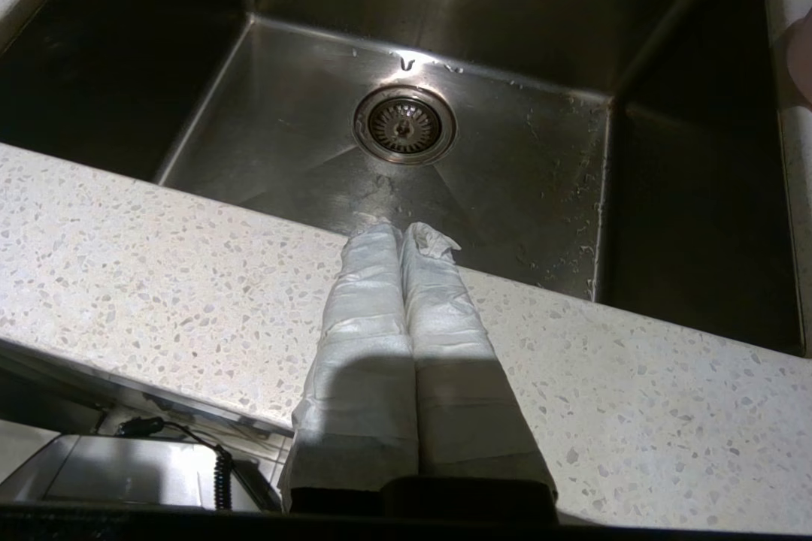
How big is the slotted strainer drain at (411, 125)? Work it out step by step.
True size ≈ 11.8 cm
Edge pixels: (354, 125), (453, 125)
Size in the image = 453 − 354 = 99 px
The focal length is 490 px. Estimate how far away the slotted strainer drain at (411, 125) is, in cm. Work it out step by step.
Distance from the camera = focal length × true size / size in the image = 490 × 11.8 / 99 = 58.4 cm
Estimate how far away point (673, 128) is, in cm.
44.8
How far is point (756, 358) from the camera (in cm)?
22.9
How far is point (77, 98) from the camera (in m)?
0.388
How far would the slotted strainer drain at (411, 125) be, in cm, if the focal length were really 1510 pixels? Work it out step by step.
Distance from the camera = focal length × true size / size in the image = 1510 × 11.8 / 99 = 180.0 cm
